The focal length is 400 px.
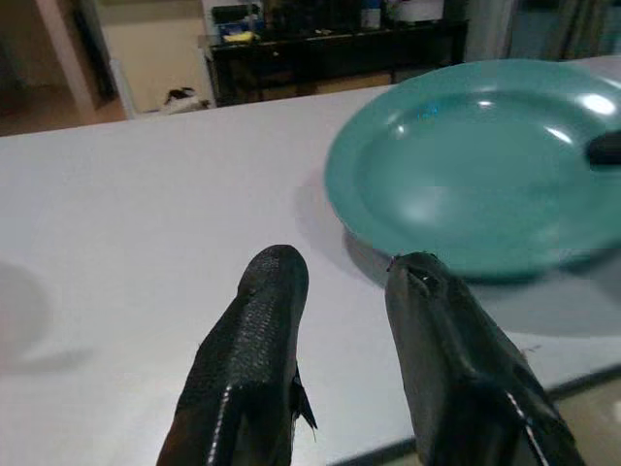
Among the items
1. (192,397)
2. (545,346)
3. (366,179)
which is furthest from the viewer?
(366,179)

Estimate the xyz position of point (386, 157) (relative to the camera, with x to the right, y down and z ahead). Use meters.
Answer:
(0.060, -0.061, 0.324)

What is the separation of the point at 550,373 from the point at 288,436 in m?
0.189

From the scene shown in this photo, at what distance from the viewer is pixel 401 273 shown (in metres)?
0.089

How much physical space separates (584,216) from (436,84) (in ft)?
0.543

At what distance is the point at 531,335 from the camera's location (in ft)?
0.726

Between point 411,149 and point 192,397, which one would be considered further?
point 411,149

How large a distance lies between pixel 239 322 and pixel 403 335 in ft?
0.126

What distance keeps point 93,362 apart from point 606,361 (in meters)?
0.292

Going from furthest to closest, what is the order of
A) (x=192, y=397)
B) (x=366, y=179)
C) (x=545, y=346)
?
(x=366, y=179) → (x=545, y=346) → (x=192, y=397)

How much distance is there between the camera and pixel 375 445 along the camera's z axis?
0.185 metres

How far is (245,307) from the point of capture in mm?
71

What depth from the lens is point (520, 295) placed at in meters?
0.241

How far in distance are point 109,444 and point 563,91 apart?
1.231ft

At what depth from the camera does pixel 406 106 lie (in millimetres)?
340

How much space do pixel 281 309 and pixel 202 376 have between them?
0.018m

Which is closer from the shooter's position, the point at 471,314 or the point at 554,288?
the point at 471,314

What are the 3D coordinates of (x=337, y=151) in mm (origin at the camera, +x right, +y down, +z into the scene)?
(19, -65, 319)

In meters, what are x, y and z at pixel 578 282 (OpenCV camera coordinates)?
(0.166, 0.032, 0.246)

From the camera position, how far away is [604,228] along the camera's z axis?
8.69 inches

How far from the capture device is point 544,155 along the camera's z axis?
28.9 centimetres

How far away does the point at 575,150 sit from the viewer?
0.281 metres

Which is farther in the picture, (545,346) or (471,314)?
(545,346)
